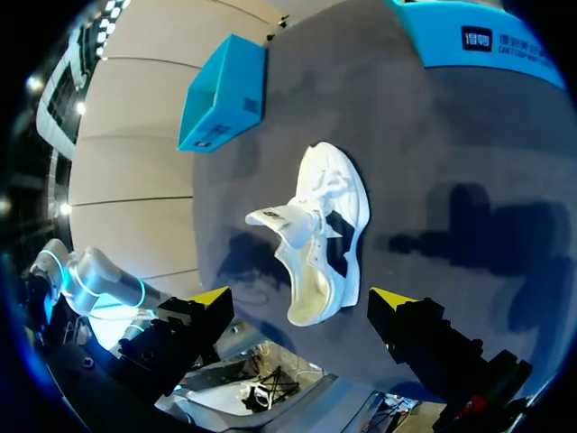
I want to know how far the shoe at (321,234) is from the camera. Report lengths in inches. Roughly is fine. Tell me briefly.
10 in, roughly.
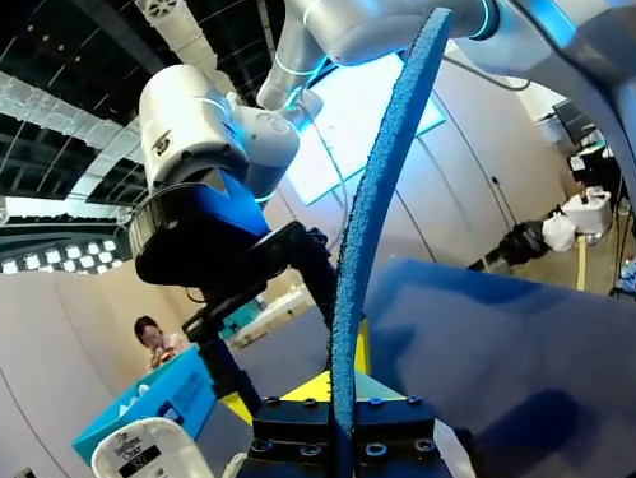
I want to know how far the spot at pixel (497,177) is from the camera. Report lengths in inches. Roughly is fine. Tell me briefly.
77 in, roughly.
